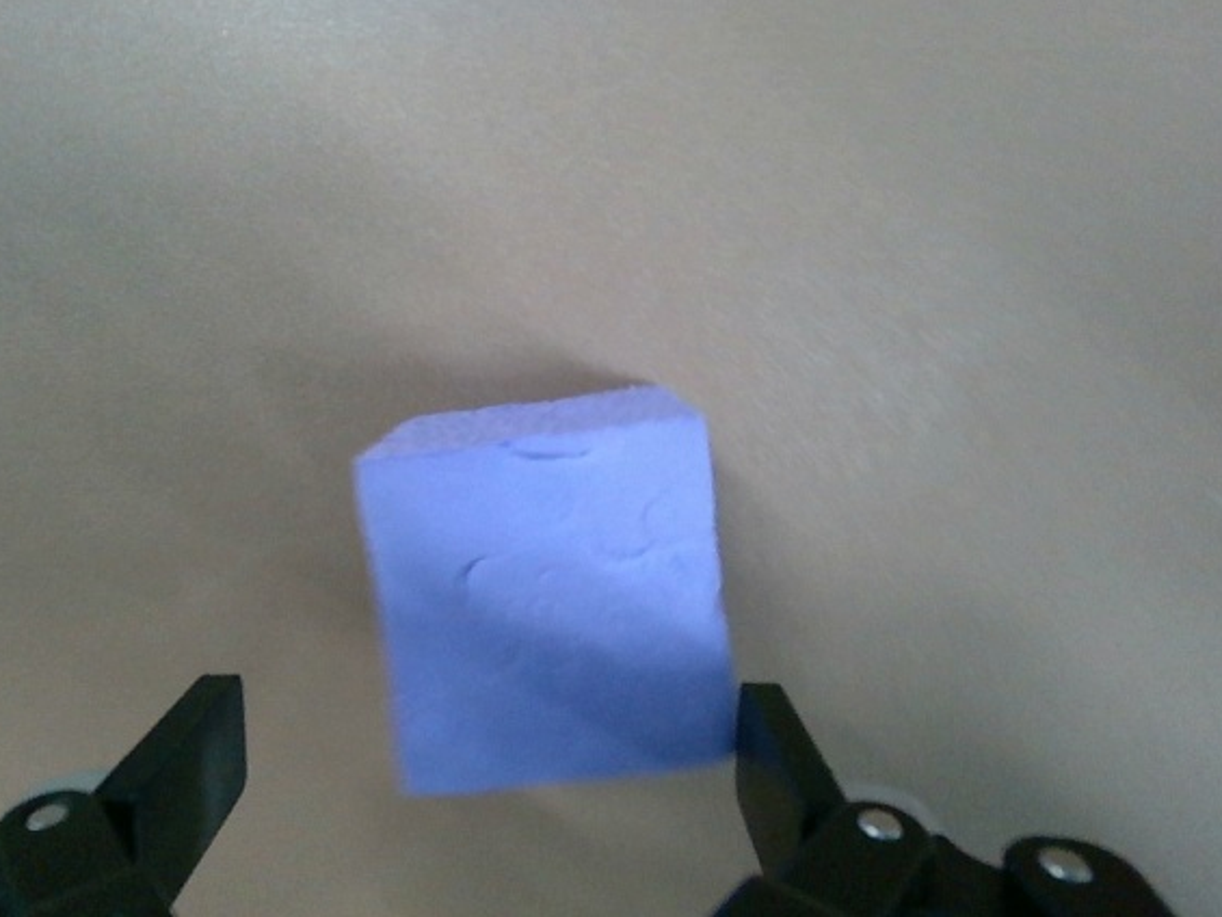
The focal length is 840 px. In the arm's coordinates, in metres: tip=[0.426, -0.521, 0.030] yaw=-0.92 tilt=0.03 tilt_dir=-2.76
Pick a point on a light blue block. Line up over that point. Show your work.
Light blue block: pixel (541, 537)
Going straight down, the gripper lands at: (492, 724)
Error right in the image: about 0.010 m
Error up in the image: about 0.045 m
Image right, in the arm's axes = (cos(yaw), sin(yaw)) = (cos(-0.92), sin(-0.92)) = (0.606, -0.796)
Image up, in the arm's axes = (-sin(yaw), cos(yaw)) = (0.796, 0.606)
Move = error right * image right + error up * image up = 0.010 * (0.606, -0.796) + 0.045 * (0.796, 0.606) = (0.042, 0.019) m
New position = tip + move = (0.426, -0.521) + (0.042, 0.019) = (0.468, -0.502) m
Length of the move = sqrt(0.042^2 + 0.019^2) = 0.046 m
Lined up already (within 0.02 m)? 0.046 >= 0.02, so no
